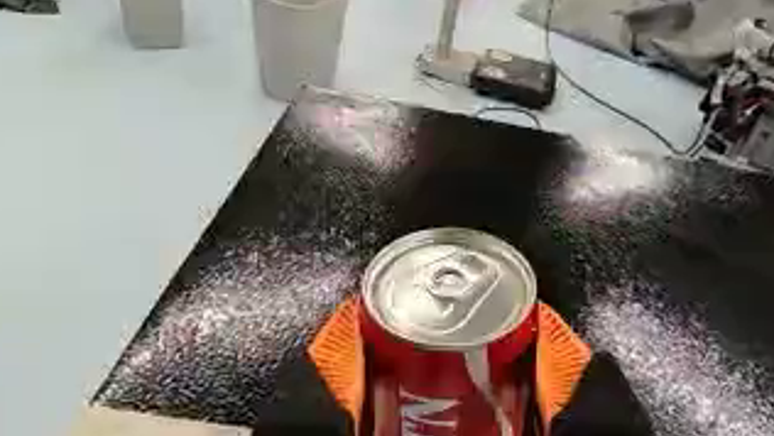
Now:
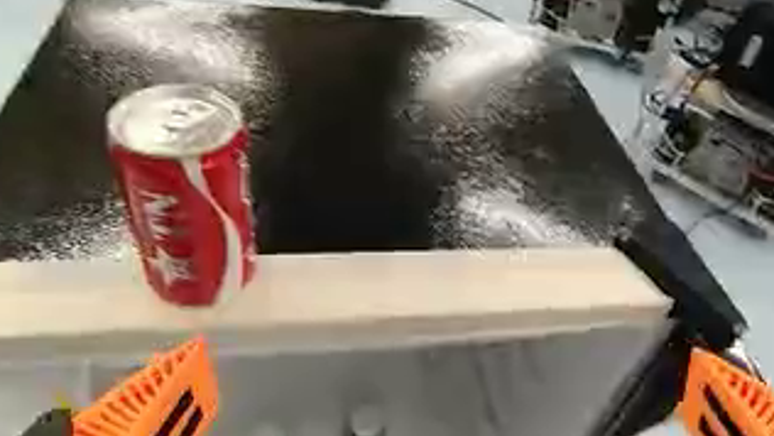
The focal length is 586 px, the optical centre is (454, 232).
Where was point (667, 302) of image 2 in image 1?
out of view
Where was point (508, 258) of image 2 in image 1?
out of view
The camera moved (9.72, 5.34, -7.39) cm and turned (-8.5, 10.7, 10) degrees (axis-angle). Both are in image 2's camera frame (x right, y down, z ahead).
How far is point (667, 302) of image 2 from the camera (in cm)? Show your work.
Same point in image 1: out of view, so can't triangulate
Estimated depth: about 37.6 cm
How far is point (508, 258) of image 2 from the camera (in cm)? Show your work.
Same point in image 1: out of view, so can't triangulate
Estimated depth: about 37.8 cm
